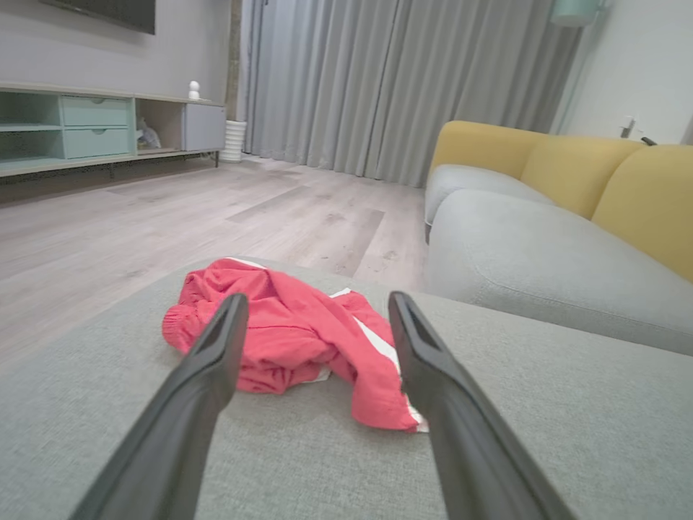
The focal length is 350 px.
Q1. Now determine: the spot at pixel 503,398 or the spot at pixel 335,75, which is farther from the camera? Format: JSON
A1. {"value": "spot at pixel 335,75"}

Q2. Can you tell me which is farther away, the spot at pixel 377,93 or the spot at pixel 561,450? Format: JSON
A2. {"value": "spot at pixel 377,93"}

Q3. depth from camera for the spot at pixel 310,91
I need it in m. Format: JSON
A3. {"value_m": 3.56}

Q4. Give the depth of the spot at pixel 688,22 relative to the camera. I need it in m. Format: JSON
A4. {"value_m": 1.70}

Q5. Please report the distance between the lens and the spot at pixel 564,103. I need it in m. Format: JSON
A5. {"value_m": 3.09}

